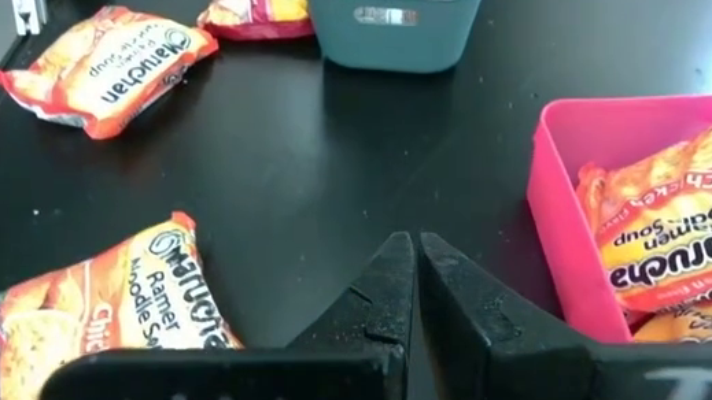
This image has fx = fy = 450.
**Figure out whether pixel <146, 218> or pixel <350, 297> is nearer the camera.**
The nearer one is pixel <350, 297>.

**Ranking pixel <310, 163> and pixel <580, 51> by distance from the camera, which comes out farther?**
Pixel <580, 51>.

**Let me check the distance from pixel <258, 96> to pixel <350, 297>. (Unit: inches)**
Close to 12 inches.

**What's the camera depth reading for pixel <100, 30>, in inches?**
Around 15 inches.

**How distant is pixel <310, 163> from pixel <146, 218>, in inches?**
I'd say 4 inches.

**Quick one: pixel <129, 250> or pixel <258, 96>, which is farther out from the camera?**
Pixel <258, 96> is deeper.

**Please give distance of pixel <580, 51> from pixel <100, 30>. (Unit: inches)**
Approximately 16 inches.

